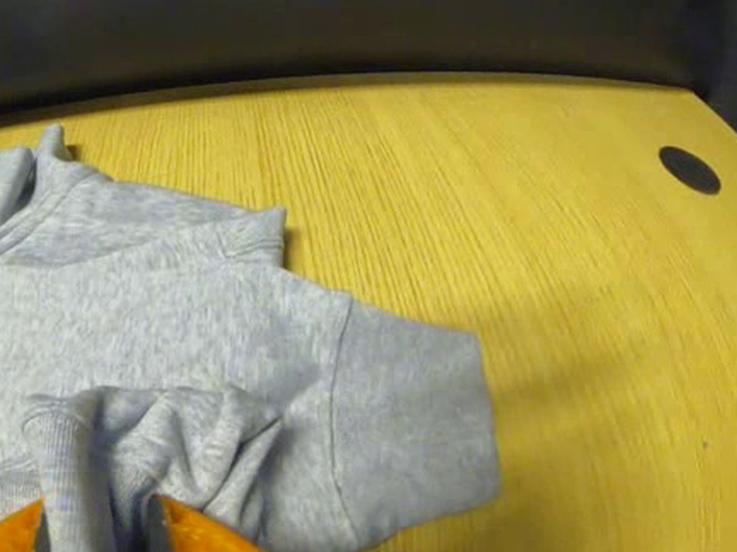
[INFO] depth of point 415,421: 6.9 inches
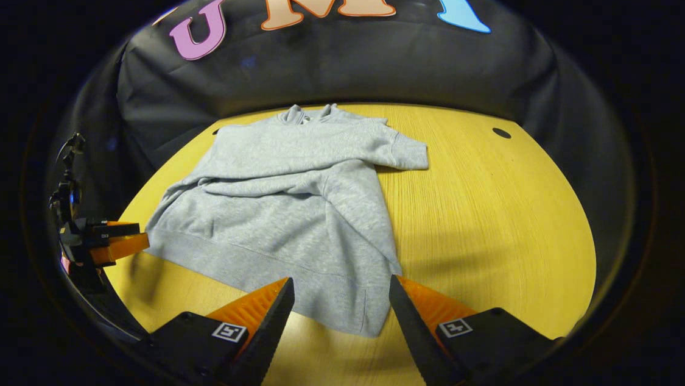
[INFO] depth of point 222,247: 7.8 inches
